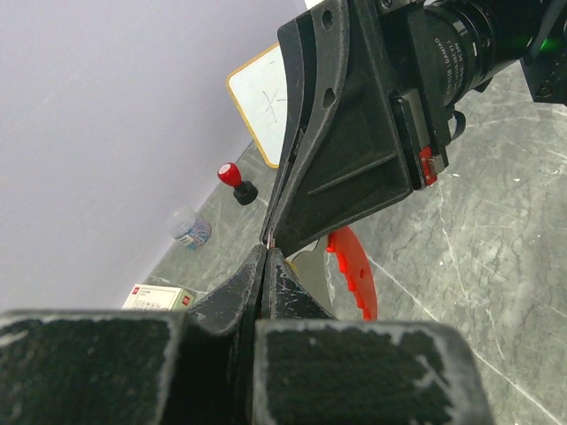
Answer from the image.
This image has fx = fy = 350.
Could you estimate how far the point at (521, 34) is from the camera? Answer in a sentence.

The distance from the camera to the point at (521, 34) is 0.194 meters.

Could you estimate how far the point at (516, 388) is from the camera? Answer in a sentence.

The distance from the camera to the point at (516, 388) is 0.283 meters.

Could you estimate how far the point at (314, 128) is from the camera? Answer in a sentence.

The distance from the camera to the point at (314, 128) is 0.164 meters.

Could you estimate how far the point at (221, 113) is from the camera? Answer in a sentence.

The distance from the camera to the point at (221, 113) is 0.709 meters.

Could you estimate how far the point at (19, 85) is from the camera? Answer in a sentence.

The distance from the camera to the point at (19, 85) is 0.472 meters.

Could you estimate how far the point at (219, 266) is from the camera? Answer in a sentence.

The distance from the camera to the point at (219, 266) is 0.555 meters.

